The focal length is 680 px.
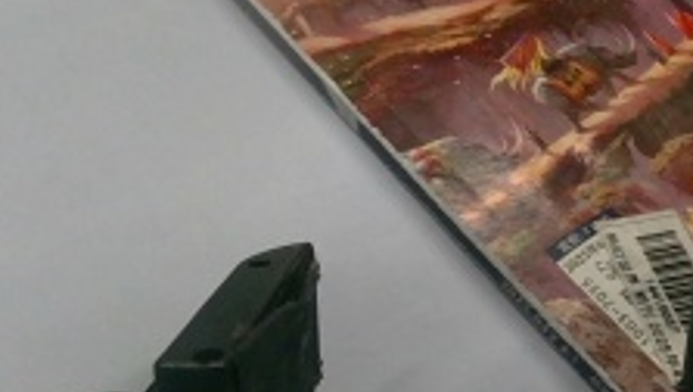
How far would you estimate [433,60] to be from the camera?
16.2 cm

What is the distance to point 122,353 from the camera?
124 mm

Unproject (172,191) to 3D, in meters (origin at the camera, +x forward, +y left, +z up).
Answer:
(0.147, 0.035, 0.001)

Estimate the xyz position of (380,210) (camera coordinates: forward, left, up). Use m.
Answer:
(0.144, -0.008, -0.003)

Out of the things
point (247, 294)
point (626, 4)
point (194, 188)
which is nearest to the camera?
point (247, 294)

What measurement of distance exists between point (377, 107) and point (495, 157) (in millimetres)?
29

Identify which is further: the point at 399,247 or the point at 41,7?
the point at 41,7

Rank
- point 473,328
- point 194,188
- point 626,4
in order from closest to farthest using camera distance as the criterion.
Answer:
point 473,328
point 194,188
point 626,4

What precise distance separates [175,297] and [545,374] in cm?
7.1

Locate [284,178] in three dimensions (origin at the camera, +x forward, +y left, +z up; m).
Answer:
(0.149, 0.013, 0.003)

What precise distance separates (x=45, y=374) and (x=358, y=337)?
5.4 centimetres

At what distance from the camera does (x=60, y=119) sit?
159 mm

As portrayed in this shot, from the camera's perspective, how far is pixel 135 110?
0.527 feet

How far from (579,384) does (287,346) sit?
0.062 meters

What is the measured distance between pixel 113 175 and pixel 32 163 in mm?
17

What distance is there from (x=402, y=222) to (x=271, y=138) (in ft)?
0.119

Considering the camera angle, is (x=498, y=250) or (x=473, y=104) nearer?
(x=498, y=250)

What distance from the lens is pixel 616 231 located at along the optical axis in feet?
0.433

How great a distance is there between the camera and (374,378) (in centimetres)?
12.0

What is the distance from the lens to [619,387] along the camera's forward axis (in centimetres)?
11.2

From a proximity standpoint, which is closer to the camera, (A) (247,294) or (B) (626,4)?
(A) (247,294)

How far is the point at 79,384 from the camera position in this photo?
0.121 meters

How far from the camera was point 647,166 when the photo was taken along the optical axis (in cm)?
14.2
